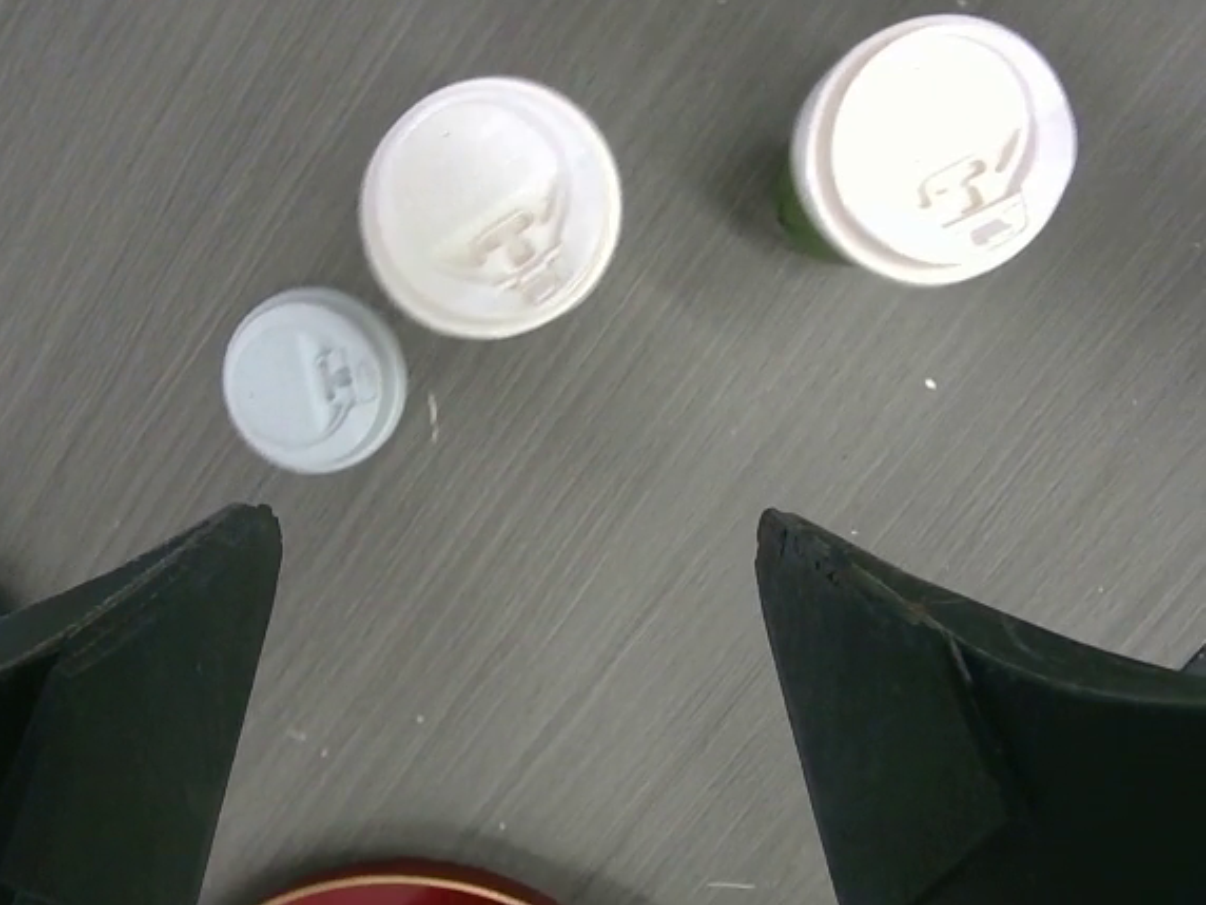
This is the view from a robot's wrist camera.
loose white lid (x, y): <315, 378>
